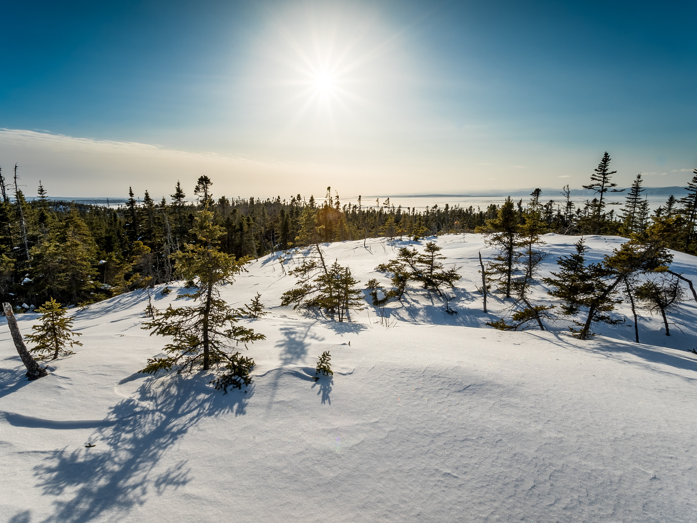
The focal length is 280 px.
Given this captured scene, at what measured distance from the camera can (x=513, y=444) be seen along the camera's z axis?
4.60 metres

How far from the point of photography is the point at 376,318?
16509 millimetres

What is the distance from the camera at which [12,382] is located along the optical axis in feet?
19.4

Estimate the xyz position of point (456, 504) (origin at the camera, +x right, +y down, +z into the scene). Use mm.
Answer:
(1360, 3120, 3730)

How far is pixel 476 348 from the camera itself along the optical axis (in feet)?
29.3

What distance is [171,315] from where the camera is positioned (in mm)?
6083

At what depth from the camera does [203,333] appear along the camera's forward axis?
684 centimetres

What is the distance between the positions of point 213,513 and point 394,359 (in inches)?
189

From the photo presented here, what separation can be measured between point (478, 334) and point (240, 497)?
984 centimetres

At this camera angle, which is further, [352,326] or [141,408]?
[352,326]

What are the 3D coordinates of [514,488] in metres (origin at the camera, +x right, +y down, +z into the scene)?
(2.18, 3.01, 3.90)

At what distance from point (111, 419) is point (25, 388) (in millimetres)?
2542

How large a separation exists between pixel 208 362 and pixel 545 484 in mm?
6818

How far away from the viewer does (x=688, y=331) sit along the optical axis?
16652 mm

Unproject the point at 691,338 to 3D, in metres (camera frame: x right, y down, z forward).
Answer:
(17.99, 4.06, 16.14)

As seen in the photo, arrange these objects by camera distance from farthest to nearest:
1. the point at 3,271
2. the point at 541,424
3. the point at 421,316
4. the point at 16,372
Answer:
the point at 3,271
the point at 421,316
the point at 16,372
the point at 541,424

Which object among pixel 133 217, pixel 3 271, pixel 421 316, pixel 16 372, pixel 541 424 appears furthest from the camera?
pixel 133 217

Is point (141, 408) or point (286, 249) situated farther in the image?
point (286, 249)

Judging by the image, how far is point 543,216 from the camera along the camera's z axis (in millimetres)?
57288

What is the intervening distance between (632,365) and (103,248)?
208 ft

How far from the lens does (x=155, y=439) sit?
15.7 ft

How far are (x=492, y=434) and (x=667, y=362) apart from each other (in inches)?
319

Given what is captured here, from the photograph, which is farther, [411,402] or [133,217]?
[133,217]
